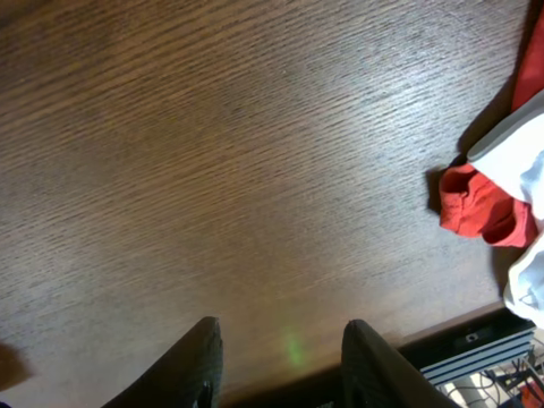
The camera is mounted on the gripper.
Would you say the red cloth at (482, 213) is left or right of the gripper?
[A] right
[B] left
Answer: A
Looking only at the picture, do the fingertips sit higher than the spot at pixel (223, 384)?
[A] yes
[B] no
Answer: A
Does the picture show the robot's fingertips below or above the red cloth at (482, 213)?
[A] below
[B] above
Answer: A
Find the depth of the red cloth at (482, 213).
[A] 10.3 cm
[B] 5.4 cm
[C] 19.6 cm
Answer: C
